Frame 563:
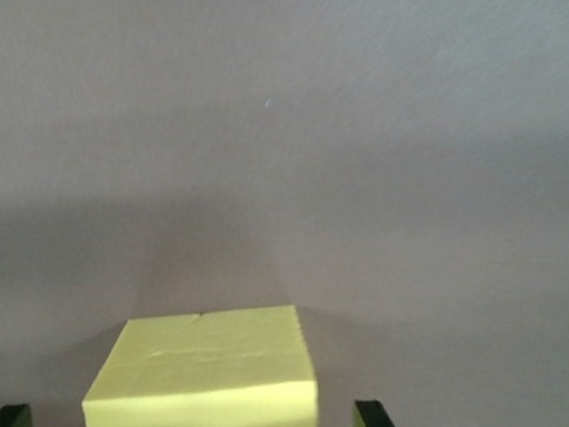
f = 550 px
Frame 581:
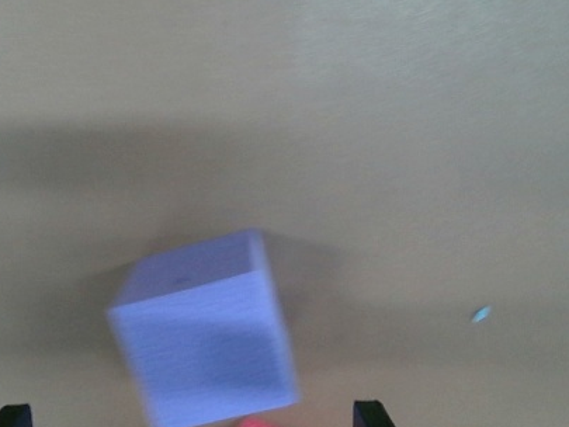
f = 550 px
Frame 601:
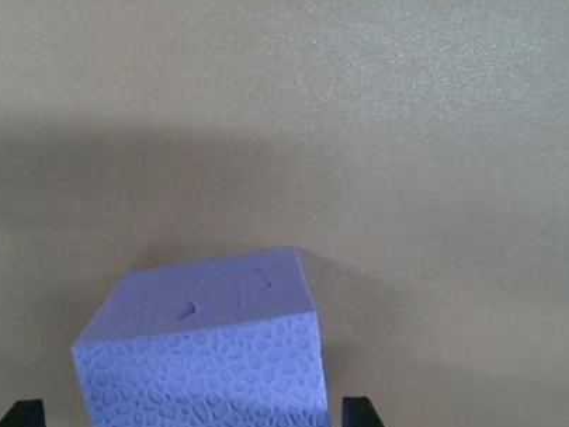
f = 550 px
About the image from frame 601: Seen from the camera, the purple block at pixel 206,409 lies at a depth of 13cm.
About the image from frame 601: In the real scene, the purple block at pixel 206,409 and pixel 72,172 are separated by 9cm, point to point.
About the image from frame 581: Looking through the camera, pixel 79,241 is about 26cm away.
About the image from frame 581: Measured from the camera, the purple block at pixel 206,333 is 21cm away.
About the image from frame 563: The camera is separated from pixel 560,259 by 20cm.
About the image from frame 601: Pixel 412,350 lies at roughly 20cm from the camera.
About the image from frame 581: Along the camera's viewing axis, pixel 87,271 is 26cm out.
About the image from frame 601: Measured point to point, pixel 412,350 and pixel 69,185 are 13cm apart.
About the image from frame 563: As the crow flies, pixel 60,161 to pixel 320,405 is 13cm.
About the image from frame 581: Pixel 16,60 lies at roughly 23cm from the camera.
